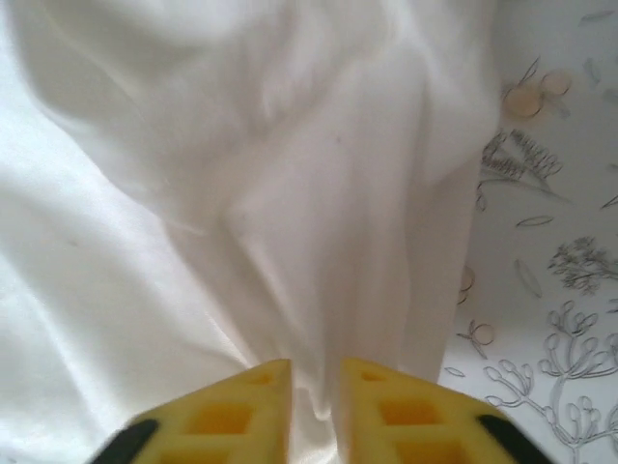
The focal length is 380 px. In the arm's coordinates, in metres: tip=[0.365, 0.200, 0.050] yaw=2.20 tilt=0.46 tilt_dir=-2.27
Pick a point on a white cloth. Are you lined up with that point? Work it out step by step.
White cloth: at (294, 142)
Spot straight below the gripper: (327, 339)
Gap right in the image ≈ -0.010 m
Gap up in the image ≈ 0.066 m
Image right, in the arm's axes = (cos(yaw), sin(yaw)) = (cos(2.20), sin(2.20)) = (-0.589, 0.808)
Image up, in the arm's axes = (-sin(yaw), cos(yaw)) = (-0.808, -0.589)
Move = gap right × image right + gap up × image up = -0.010 × (-0.589, 0.808) + 0.066 × (-0.808, -0.589) = (-0.047, -0.047) m
New position = tip + move = (0.365, 0.200) + (-0.047, -0.047) = (0.318, 0.153) m
Distance to move = √((-0.047)² + (-0.047)²) = 0.066 m
Lined up (within 0.02 m)? 0.066 ≥ 0.02, so no
